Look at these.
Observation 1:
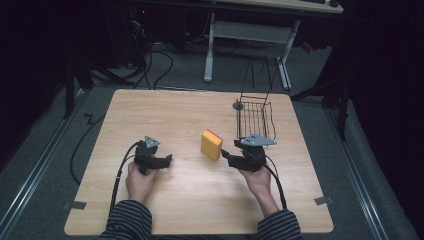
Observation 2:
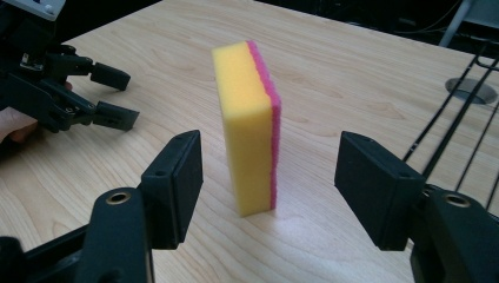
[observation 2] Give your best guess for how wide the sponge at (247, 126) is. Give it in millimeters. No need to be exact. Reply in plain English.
Around 29 mm, I'd say.

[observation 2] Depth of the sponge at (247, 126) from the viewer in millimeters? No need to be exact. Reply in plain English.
About 130 mm.

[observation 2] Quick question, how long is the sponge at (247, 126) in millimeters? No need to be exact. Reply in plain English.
It's 122 mm long.

